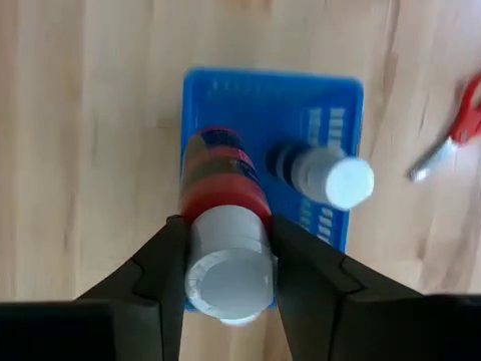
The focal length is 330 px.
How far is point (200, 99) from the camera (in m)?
0.23
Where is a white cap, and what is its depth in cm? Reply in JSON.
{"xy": [229, 271], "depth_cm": 8.6}
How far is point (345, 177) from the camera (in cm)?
16.3
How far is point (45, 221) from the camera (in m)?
0.25
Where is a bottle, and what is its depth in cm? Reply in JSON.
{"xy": [330, 175], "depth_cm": 16.3}
